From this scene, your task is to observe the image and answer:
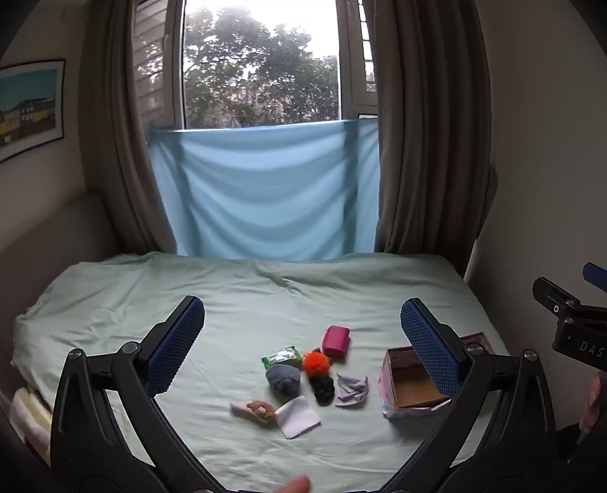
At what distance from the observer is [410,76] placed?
69.5 centimetres

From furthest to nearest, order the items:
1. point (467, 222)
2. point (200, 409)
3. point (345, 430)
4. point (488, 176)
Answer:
1. point (467, 222)
2. point (488, 176)
3. point (200, 409)
4. point (345, 430)

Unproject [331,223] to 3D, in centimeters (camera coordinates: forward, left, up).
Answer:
(125.2, -14.6, 5.1)

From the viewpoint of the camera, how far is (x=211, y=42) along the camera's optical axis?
0.869 m

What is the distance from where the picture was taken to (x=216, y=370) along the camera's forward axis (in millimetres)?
575

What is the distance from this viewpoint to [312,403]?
0.492 meters

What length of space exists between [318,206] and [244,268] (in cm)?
49.3

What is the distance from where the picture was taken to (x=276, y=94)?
101.4cm

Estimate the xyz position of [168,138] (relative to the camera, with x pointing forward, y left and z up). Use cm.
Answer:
(106.8, 75.6, 52.9)

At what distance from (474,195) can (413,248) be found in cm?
41.7

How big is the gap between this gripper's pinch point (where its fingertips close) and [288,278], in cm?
82.5

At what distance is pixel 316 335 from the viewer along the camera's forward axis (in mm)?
707

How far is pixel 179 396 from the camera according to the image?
0.473m

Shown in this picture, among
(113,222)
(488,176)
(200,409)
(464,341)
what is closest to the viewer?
(200,409)

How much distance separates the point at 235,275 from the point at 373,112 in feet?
3.314

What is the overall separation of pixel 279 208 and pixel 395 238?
1.990 ft

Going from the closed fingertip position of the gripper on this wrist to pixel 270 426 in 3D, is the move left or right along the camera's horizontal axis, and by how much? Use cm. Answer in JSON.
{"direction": "left", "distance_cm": 8.4}

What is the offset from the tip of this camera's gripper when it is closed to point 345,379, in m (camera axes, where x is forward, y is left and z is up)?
(0.415, -0.113, -0.366)

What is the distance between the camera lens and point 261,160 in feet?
3.687

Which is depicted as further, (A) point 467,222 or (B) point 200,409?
(A) point 467,222

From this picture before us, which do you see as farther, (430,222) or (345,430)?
(430,222)

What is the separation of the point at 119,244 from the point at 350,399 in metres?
1.513

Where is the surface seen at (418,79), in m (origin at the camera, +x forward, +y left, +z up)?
(0.698, -0.453, 0.612)

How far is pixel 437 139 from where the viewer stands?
839 millimetres

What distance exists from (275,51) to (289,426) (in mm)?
1477

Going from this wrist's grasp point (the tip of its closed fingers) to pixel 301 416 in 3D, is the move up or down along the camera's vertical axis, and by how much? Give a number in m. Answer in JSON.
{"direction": "down", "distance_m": 0.428}

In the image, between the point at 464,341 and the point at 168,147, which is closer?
the point at 464,341
